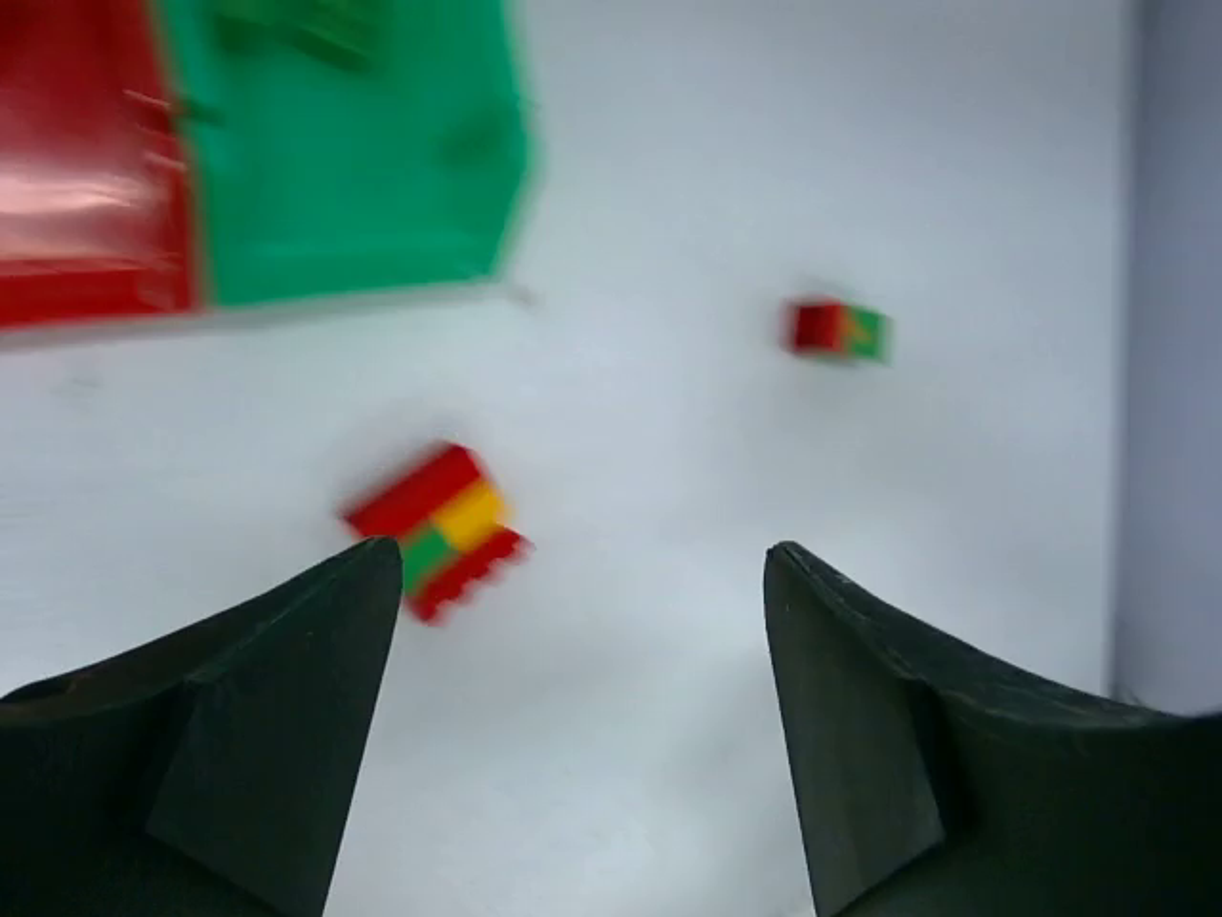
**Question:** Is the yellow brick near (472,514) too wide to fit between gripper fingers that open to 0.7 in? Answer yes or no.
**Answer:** yes

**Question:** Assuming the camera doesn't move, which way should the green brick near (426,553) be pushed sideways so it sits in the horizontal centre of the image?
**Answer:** right

